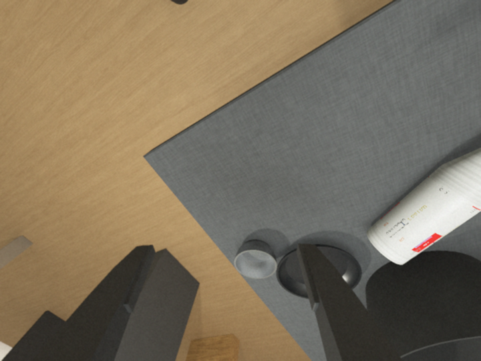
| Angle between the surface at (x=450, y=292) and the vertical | 11° |
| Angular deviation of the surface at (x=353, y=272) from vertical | 43° |
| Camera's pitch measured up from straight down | 31° |
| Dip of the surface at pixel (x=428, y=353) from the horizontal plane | 77° |
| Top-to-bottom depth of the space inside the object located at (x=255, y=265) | 23 millimetres |
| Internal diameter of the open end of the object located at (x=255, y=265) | 55 millimetres |
